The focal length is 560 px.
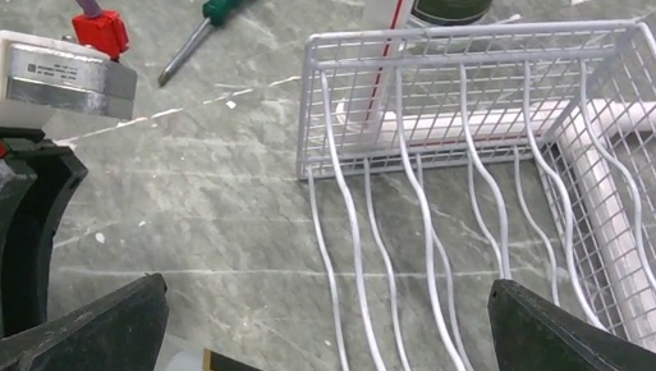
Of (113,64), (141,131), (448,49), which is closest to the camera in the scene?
(113,64)

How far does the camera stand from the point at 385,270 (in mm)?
395

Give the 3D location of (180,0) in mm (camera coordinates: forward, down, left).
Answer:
(493, -158, 127)

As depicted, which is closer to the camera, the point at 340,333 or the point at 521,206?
the point at 340,333

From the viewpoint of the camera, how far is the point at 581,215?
1.418 feet

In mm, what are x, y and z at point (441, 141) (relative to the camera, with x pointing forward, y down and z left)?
(415, -32, -85)

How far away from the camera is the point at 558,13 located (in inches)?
21.21

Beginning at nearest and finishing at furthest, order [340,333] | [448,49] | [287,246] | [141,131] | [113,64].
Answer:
[113,64] → [448,49] → [340,333] → [287,246] → [141,131]

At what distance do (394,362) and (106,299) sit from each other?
276 millimetres

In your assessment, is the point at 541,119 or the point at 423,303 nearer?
the point at 423,303

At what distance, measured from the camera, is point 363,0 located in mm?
518

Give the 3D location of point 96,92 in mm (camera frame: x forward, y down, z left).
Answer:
(234, -38, 95)

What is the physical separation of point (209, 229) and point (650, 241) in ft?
1.128

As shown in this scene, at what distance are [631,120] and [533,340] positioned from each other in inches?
16.12

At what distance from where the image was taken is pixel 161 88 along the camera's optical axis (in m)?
0.449

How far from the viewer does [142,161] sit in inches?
16.38

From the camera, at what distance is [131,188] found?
1.327 feet

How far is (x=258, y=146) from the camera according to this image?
0.433 metres

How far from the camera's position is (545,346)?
10.3cm

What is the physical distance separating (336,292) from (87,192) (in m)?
0.191

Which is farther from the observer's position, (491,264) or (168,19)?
(168,19)

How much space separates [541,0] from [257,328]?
0.414 meters

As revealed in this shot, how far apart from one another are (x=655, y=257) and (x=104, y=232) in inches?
16.24
